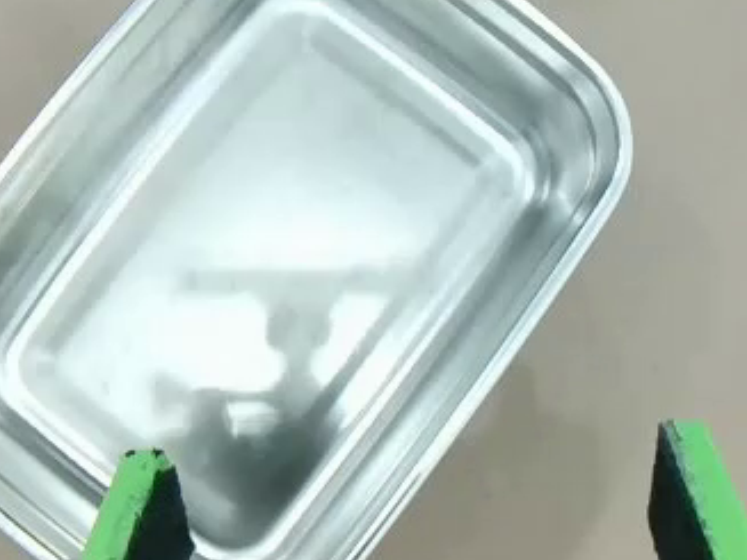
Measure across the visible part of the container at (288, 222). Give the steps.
Physical size ≈ 13.1 cm
Opposite edges: (47, 105), (466, 415)
Apparent size = √((466 − 47)² + (415 − 105)²) = 521 px
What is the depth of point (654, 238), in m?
0.27
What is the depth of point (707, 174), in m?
0.27
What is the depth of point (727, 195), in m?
0.27
